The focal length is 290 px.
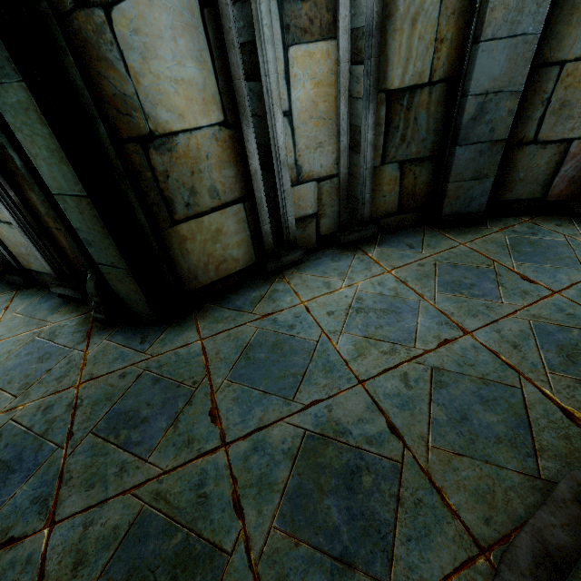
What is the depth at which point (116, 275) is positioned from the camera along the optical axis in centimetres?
237

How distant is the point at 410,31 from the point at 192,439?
3.45m

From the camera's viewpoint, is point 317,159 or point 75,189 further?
point 317,159

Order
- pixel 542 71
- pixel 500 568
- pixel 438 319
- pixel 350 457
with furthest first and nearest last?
pixel 542 71 > pixel 438 319 > pixel 350 457 > pixel 500 568

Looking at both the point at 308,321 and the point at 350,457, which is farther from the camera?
the point at 308,321

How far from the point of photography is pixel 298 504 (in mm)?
1467

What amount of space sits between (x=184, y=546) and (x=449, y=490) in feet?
4.32

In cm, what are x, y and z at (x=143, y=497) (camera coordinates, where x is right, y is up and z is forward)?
(-79, -112, 157)

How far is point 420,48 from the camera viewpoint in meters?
2.44

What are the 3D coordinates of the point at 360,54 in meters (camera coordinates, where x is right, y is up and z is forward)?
(0.58, 1.97, 2.41)

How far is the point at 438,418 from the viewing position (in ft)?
5.63

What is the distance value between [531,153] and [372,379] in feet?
9.70

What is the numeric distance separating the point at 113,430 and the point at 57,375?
0.85 meters

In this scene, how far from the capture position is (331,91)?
2436 millimetres

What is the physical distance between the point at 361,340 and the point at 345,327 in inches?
7.3

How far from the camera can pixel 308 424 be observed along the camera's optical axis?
1.78 m

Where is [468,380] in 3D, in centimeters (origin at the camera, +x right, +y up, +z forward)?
(115, -58, 188)

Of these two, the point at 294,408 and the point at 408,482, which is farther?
the point at 294,408

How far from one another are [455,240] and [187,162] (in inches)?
110

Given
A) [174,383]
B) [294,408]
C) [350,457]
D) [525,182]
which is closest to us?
[350,457]

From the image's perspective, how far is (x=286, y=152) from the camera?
250 centimetres

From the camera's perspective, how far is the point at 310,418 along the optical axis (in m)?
1.80

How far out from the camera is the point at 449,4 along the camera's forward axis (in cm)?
229
